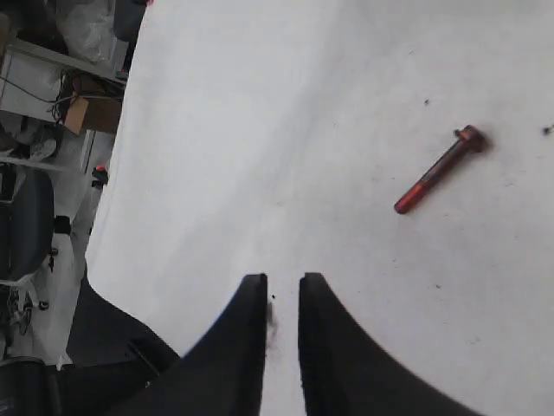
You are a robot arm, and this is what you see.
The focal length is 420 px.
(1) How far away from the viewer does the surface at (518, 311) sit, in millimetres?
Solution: Its depth is about 235 mm.
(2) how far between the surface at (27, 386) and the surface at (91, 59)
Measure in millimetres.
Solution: It's about 2223 mm.
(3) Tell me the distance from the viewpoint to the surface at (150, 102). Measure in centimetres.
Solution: It's about 60 cm away.
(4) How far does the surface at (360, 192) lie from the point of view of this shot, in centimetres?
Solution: 32 cm from the camera.
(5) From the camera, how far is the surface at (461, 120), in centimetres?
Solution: About 28 cm.
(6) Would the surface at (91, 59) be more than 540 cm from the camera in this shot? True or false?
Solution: False.
